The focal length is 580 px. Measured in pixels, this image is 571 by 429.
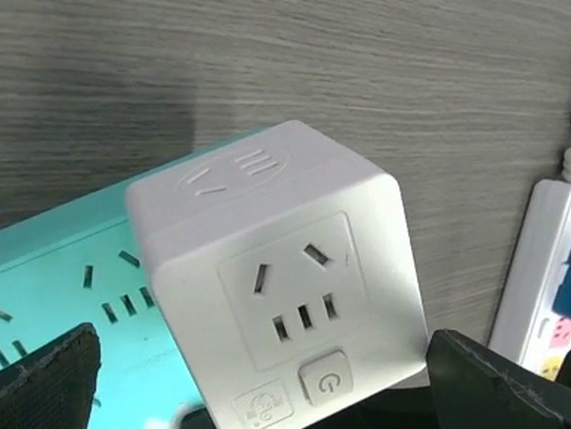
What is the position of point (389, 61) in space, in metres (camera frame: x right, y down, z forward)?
(0.053, -0.077, 0.301)

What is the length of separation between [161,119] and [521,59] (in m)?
0.246

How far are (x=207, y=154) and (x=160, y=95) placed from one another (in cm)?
7.8

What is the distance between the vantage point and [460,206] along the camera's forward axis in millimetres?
367

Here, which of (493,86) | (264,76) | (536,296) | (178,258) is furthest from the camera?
(536,296)

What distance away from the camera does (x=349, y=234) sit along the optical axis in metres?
0.129

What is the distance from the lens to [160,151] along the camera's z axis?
0.235m

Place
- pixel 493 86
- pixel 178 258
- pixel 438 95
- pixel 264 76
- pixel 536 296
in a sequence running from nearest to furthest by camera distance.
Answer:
pixel 178 258, pixel 264 76, pixel 438 95, pixel 493 86, pixel 536 296

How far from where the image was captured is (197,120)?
9.54 inches

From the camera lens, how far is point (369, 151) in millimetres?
307

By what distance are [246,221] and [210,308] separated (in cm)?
2.0

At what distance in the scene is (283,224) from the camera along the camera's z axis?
0.124 m

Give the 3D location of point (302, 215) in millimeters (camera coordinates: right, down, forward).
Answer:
(4, 0, 125)

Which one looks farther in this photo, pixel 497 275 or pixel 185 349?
pixel 497 275

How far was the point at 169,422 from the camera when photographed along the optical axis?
200 millimetres

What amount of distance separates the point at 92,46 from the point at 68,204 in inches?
2.26

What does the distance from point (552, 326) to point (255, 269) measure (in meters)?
0.359

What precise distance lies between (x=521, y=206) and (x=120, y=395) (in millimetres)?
319

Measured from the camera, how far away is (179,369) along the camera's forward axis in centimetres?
19.4

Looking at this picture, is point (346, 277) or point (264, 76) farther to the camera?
point (264, 76)

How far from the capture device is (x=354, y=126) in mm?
296

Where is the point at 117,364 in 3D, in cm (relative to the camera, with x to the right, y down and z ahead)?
(-5.5, 4.9, 18.5)
